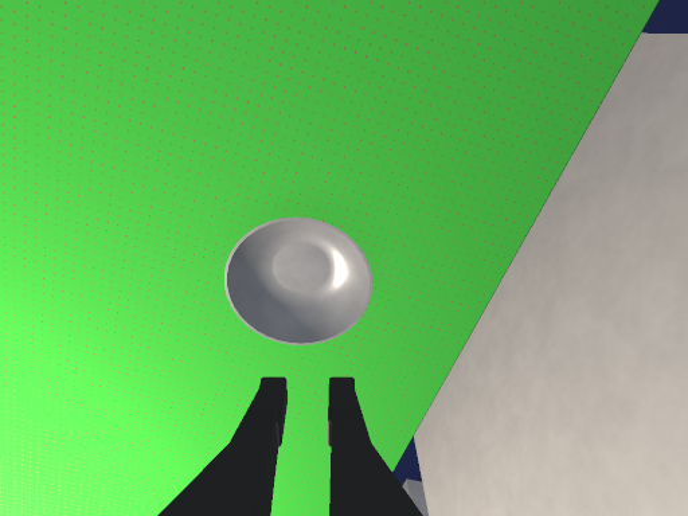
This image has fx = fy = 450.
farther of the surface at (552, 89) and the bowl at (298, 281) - The bowl at (298, 281)
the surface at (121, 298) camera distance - 52.3 cm
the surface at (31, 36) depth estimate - 39.7 cm
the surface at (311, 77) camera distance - 41.6 cm
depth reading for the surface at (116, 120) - 43.1 cm
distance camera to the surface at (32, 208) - 47.1 cm
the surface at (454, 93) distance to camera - 42.5 cm
